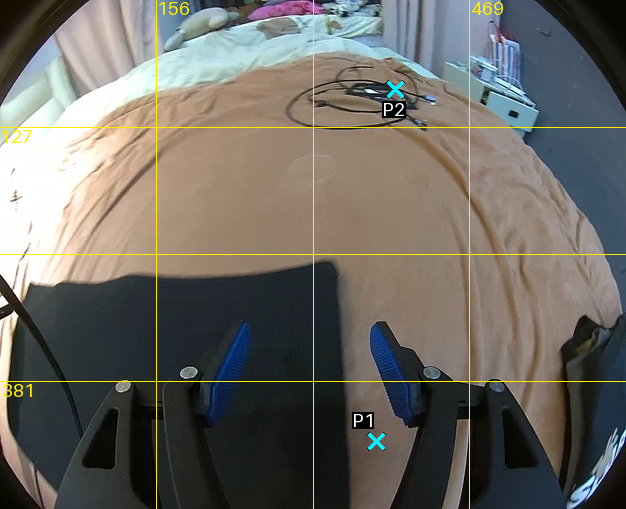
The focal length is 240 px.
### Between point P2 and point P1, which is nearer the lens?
point P1

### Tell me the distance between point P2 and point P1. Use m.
0.508

